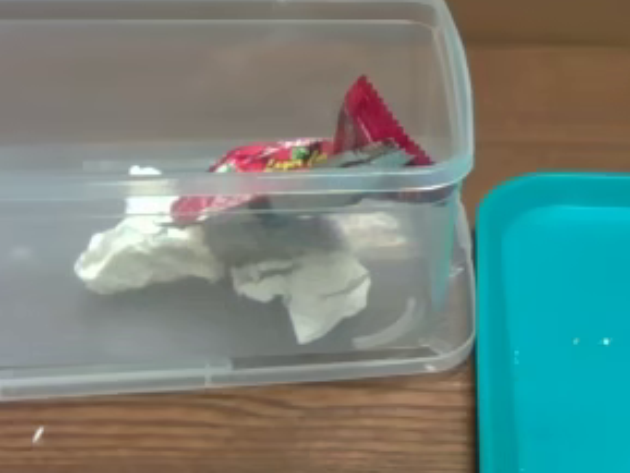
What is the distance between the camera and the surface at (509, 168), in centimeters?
43.0 cm
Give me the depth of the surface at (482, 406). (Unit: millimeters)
267 mm
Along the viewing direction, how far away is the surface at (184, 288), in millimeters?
282 mm
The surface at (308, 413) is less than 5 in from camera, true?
no
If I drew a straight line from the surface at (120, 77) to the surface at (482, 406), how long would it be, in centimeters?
27.1 cm
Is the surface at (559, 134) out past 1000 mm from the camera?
no
